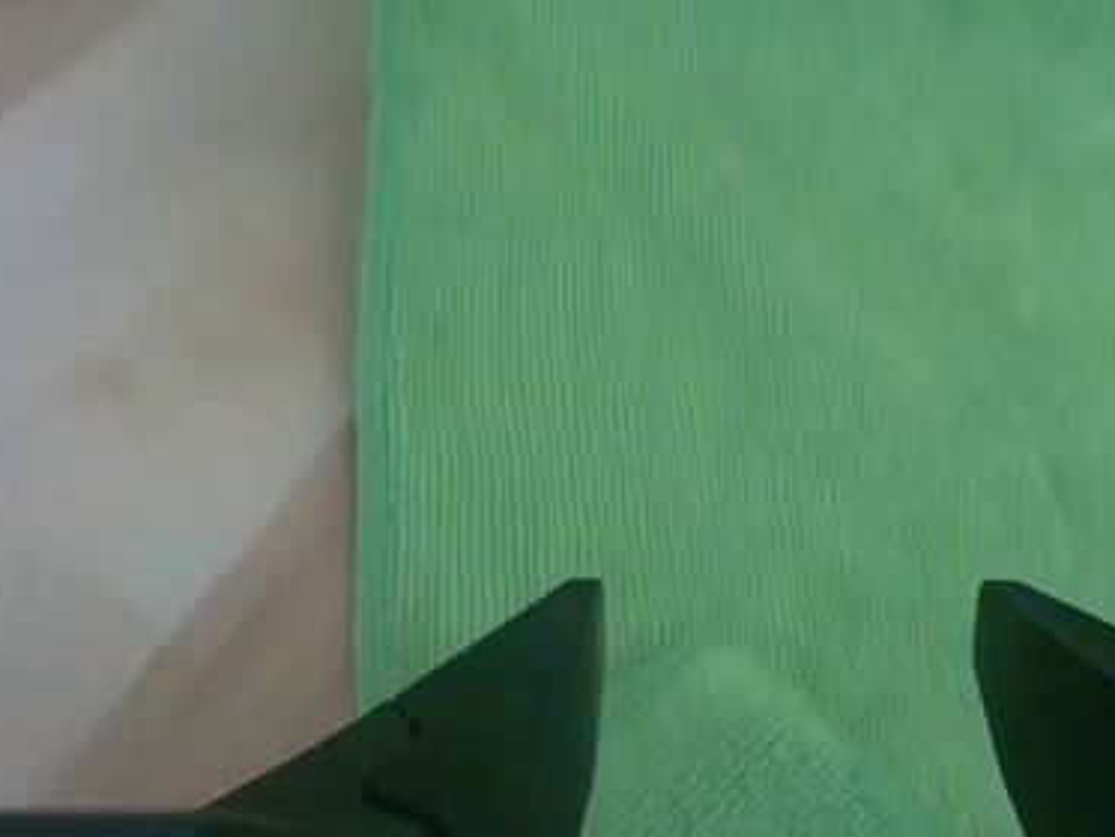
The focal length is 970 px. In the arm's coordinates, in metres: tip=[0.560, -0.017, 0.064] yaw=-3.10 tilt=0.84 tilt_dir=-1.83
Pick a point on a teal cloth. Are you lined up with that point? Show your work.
Teal cloth: pixel (898, 297)
Where the gripper would land if lowered straight down: (639, 710)
Offset right in the picture ≈ 0.058 m
Offset up in the picture ≈ 0.097 m
Picture right, in the arm's axes = (cos(yaw), sin(yaw)) = (cos(-3.10), sin(-3.10)) = (-0.999, -0.042)
Picture up, in the arm's axes = (-sin(yaw), cos(yaw)) = (0.042, -0.999)
Move = offset right × picture right + offset up × picture up = 0.058 × (-0.999, -0.042) + 0.097 × (0.042, -0.999) = (-0.054, -0.099) m
Target = tip + move = (0.560, -0.017) + (-0.054, -0.099) = (0.506, -0.116) m
Distance to move = √((-0.054)² + (-0.099)²) = 0.113 m
Lined up (within 0.02 m)? 0.113 ≥ 0.02, so no
